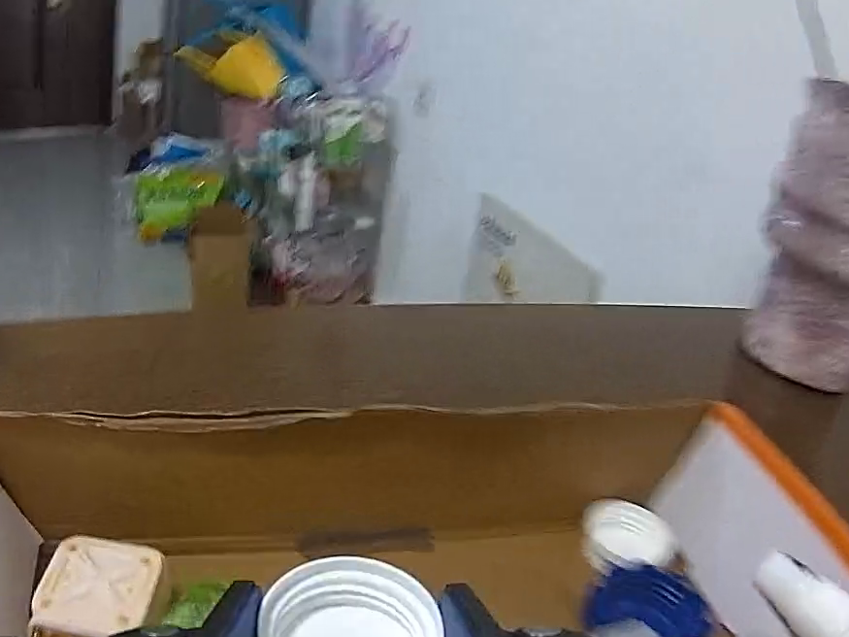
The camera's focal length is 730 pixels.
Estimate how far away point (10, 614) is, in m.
0.225
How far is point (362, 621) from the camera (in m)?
0.144
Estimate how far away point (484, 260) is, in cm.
144.7
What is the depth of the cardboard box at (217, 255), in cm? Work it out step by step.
True span: about 17.1 cm
Edges: (189, 255), (249, 255)
Span in pixels = 249 - 189 = 60 px
Depth = focal length * true span / span in pixels = 730 * 17.1 / 60 = 208.1 cm
